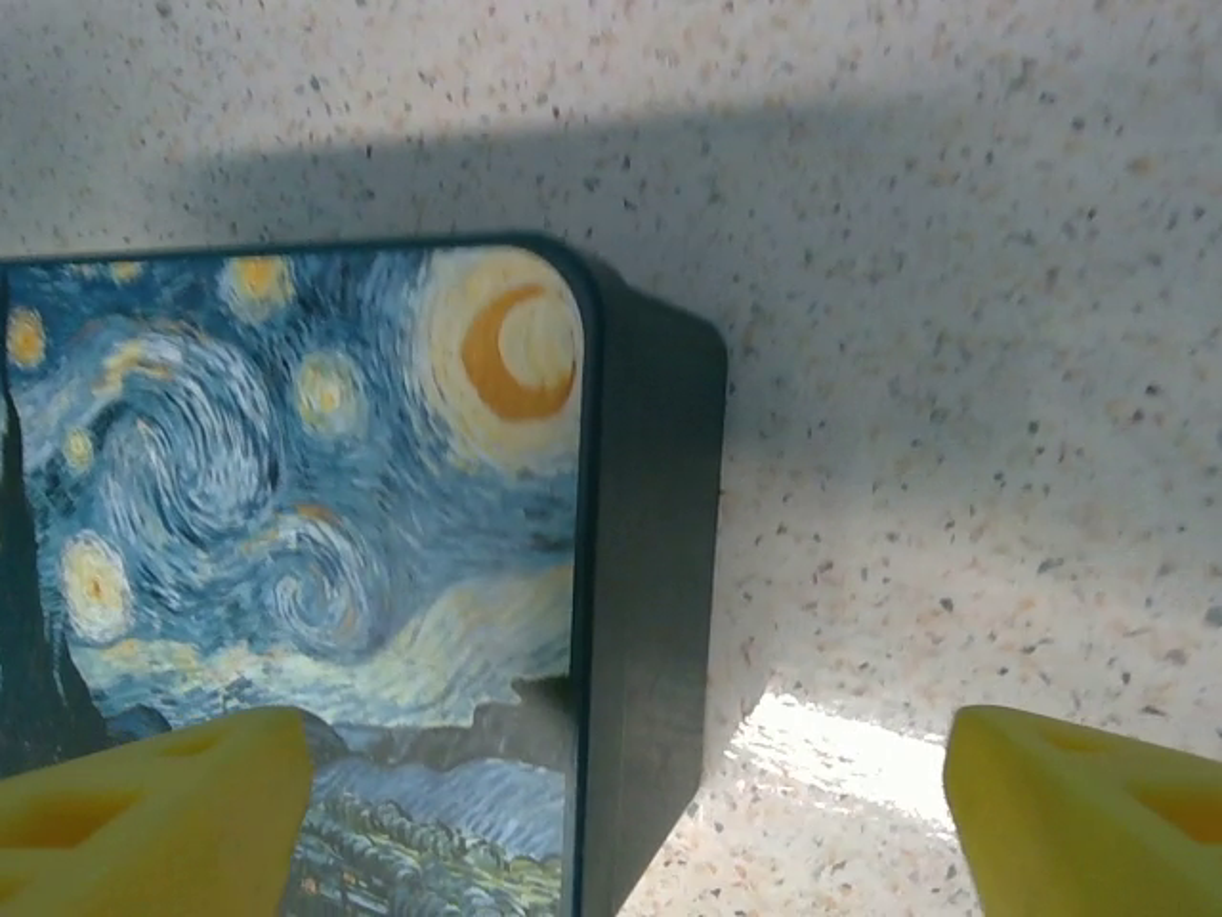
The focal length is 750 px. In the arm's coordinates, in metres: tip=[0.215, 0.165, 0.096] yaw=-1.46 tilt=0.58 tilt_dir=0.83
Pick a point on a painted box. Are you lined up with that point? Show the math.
Painted box: pixel (388, 488)
Going straight down, the gripper lands at: (772, 601)
Error right in the image ~ -0.046 m
Error up in the image ~ 0.030 m
Image right, in the arm's axes = (cos(yaw), sin(yaw)) = (cos(-1.46), sin(-1.46)) = (0.111, -0.994)
Image up, in the arm's axes = (-sin(yaw), cos(yaw)) = (0.994, 0.111)
Move = error right * image right + error up * image up = -0.046 * (0.111, -0.994) + 0.030 * (0.994, 0.111) = (0.025, 0.049) m
New position = tip + move = (0.215, 0.165) + (0.025, 0.049) = (0.240, 0.214) m
Distance to move = sqrt(0.025**2 + 0.049**2) = 0.055 m
Lined up (within 0.02 m)? 0.055 >= 0.02, so no
